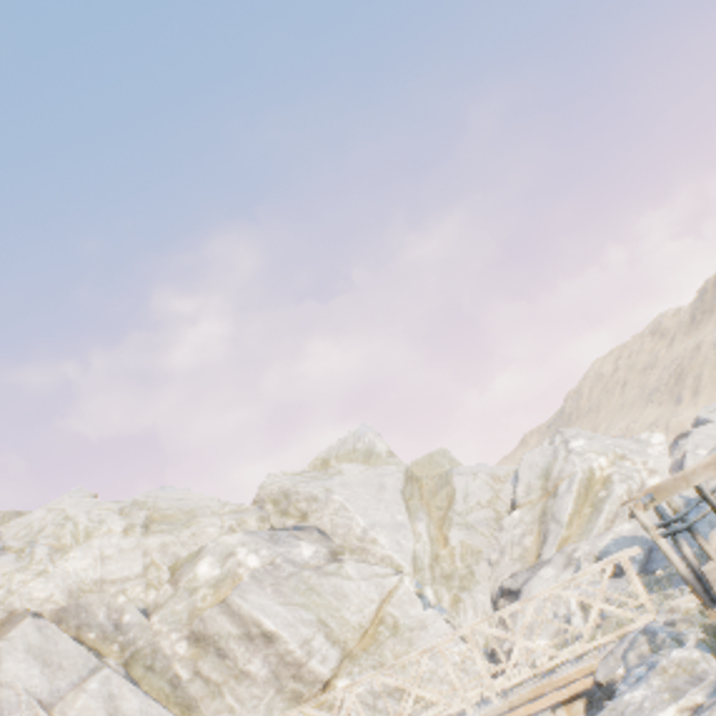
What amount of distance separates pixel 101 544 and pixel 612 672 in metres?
26.3

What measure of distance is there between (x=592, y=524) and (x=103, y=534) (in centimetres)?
1959

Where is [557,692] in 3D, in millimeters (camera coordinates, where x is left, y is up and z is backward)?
(-2854, -4786, -10564)

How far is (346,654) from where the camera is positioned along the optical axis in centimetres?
2879

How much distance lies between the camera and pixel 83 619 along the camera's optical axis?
29.9 metres

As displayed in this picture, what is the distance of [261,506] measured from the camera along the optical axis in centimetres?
3757

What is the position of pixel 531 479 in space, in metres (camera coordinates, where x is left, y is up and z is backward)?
(-7.73, -5.52, -34.38)

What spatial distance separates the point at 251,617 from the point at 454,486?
39.3 ft

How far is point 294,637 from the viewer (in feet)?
94.9

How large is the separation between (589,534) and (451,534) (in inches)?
265

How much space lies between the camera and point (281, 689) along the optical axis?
91.8 feet

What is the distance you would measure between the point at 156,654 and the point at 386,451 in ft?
47.7

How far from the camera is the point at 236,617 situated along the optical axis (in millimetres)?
29742

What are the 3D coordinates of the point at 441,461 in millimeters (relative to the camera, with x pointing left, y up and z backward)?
(-4779, -6052, -44003)

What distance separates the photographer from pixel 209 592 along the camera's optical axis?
31.4m

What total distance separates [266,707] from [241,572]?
5.89 m

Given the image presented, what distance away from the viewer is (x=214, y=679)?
28.7 m

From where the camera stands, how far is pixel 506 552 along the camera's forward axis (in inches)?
1257
